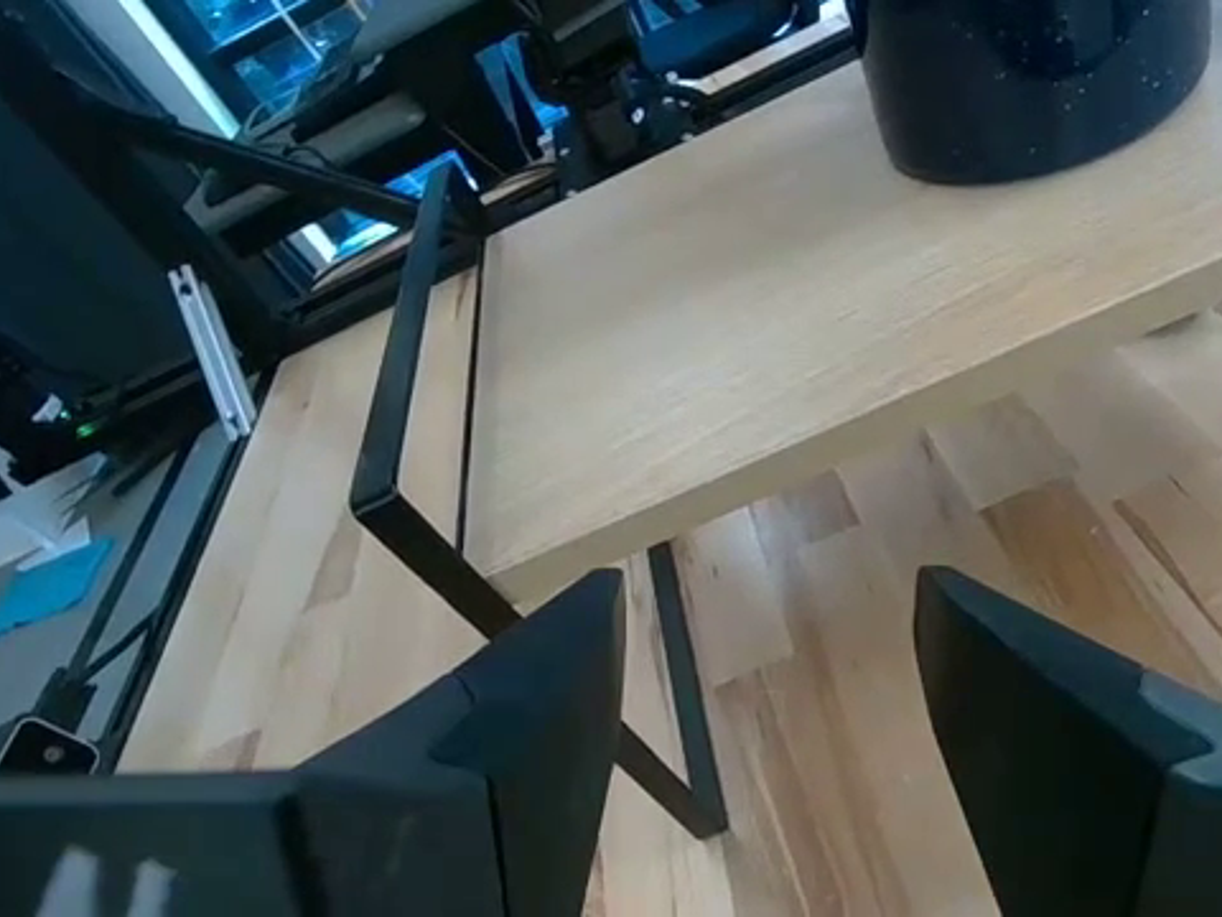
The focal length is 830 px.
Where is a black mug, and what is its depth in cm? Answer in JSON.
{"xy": [1019, 85], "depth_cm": 20.4}
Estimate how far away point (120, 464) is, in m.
0.769
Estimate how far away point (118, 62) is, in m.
2.712
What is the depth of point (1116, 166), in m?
0.208
